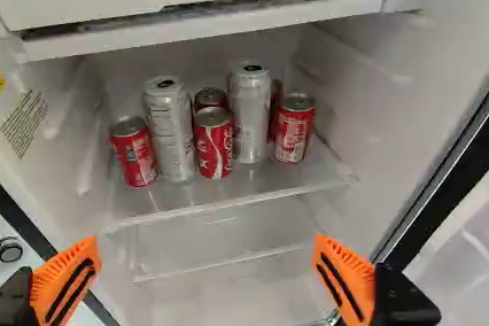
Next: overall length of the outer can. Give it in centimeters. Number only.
10.9
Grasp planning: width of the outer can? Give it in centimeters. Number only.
5.4
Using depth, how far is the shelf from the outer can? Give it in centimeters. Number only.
15.7
